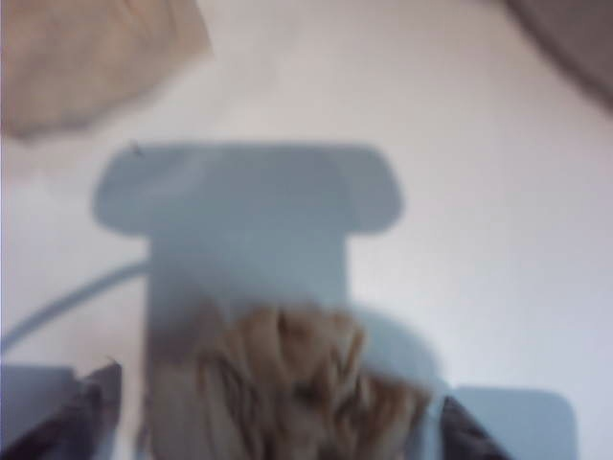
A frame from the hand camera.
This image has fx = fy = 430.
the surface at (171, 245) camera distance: 12.0 cm
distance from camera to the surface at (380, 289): 11.8 cm
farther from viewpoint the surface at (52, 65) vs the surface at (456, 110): The surface at (456, 110)
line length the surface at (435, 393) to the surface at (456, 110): 7.9 cm
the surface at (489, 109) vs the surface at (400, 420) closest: The surface at (400, 420)
